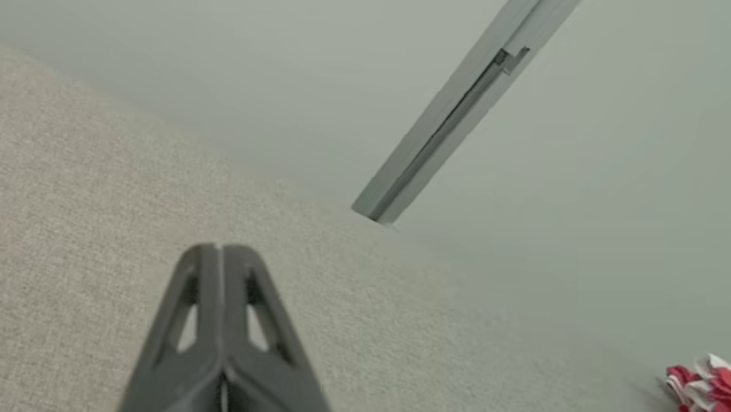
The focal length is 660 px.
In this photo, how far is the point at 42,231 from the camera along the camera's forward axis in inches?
10.32

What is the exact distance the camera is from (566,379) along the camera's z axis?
18.44 inches

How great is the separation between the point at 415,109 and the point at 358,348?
1.583ft

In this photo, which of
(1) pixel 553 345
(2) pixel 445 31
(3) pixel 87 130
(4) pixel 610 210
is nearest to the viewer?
(3) pixel 87 130

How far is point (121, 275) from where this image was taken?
0.894 feet

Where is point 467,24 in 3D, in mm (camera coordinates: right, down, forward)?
(107, -193, 734)

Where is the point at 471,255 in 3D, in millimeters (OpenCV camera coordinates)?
(134, 66, 919)

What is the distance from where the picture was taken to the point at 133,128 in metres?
0.40

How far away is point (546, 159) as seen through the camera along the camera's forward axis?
0.86 m

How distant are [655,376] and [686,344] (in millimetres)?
520

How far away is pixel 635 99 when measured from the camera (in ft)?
2.72

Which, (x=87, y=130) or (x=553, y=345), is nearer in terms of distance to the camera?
(x=87, y=130)

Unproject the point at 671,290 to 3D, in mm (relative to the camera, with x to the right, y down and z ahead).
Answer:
(408, 114, 999)

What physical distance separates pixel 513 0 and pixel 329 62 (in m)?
0.20

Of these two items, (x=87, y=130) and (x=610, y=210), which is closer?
(x=87, y=130)

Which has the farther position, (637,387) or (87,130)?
(637,387)

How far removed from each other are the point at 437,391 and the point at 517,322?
16.3cm

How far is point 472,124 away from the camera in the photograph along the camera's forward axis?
81.3cm

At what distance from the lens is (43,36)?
0.65 m

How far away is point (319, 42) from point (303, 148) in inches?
5.14

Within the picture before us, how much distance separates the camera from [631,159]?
872 millimetres

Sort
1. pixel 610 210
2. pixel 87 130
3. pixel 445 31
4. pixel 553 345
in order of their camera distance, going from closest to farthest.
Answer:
pixel 87 130, pixel 553 345, pixel 445 31, pixel 610 210

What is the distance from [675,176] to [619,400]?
0.48m
